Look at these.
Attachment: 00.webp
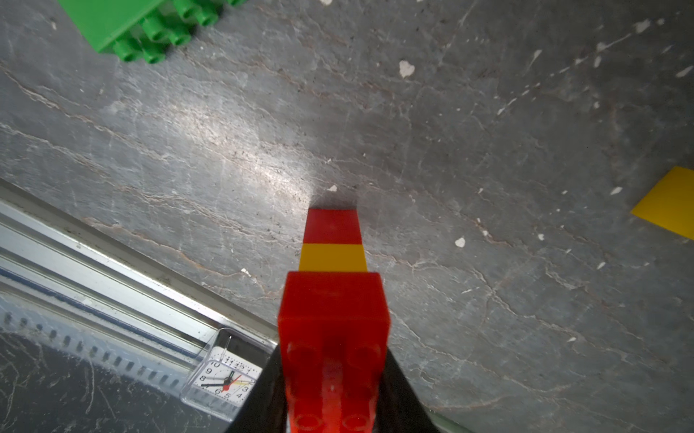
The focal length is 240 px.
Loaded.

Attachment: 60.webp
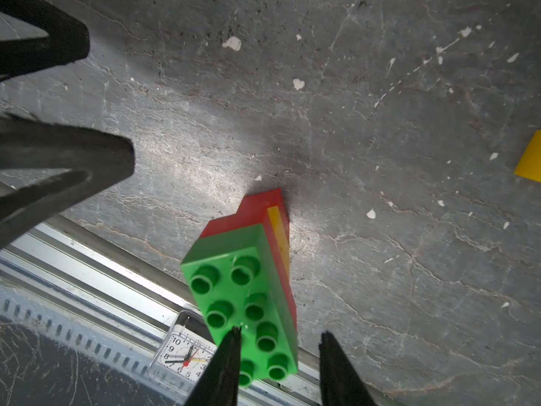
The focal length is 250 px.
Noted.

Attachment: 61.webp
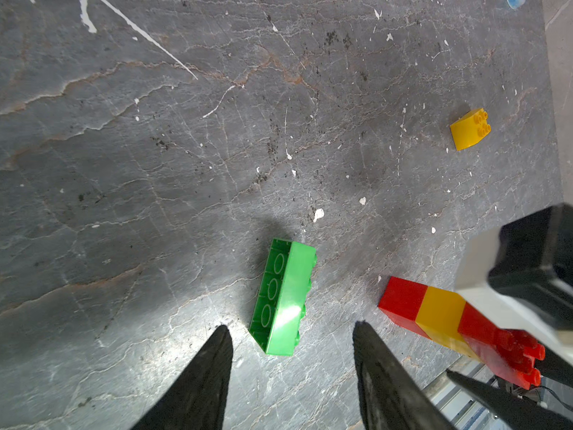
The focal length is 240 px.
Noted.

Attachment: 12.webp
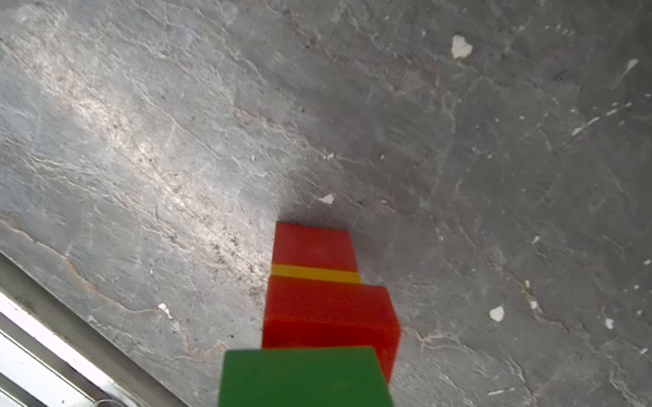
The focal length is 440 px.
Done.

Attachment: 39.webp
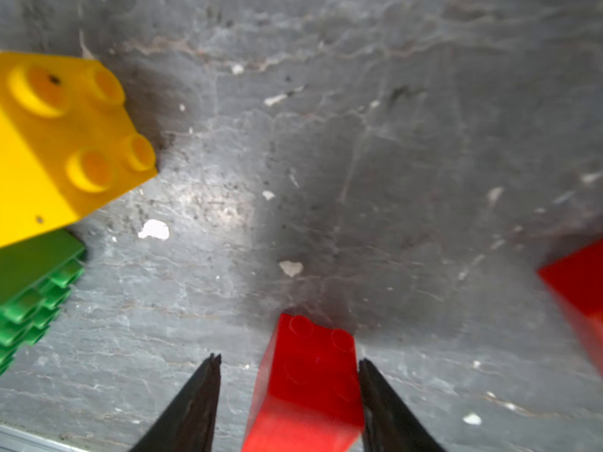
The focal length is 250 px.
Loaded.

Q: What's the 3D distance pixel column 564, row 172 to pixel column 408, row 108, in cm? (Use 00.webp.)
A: 10.6 cm
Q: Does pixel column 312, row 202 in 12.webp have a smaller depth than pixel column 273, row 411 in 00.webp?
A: no
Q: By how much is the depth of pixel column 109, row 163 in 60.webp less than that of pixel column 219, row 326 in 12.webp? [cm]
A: 11.1 cm
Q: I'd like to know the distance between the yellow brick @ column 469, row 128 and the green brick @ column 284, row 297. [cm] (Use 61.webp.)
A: 29.6 cm
